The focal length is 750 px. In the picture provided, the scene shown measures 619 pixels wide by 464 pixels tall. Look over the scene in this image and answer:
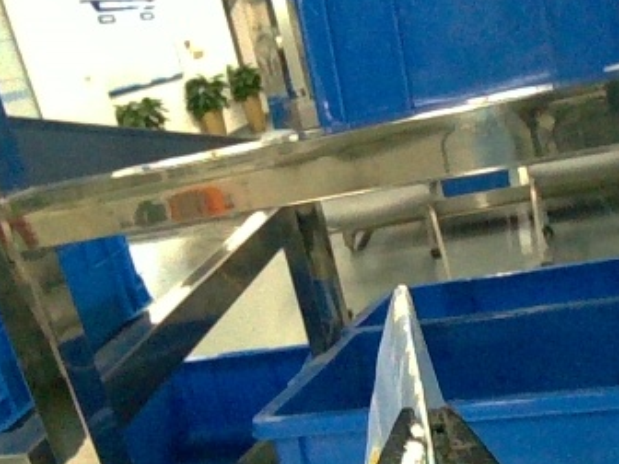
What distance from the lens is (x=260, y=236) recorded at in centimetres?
114.7

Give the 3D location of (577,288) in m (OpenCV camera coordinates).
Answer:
(0.419, 0.087, 1.129)

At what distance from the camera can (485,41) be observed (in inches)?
27.42

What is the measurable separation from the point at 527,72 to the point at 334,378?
1.243ft

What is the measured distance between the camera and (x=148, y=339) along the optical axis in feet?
2.640

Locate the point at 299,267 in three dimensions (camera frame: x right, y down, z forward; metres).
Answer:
(-0.015, 0.062, 1.278)

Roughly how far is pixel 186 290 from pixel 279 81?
1.286 ft

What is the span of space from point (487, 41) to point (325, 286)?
645 millimetres

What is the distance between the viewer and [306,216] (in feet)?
3.981

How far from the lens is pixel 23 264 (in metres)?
0.558

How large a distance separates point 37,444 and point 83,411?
7.2 cm

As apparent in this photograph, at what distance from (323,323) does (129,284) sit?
1.485ft

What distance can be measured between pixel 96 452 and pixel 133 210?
20.4 cm

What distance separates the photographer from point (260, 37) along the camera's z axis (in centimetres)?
115.1

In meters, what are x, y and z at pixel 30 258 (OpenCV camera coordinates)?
(-0.206, 0.020, 0.563)

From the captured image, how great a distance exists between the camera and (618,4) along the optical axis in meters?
0.658

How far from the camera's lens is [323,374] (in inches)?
30.91

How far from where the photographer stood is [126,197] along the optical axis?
1.701 ft
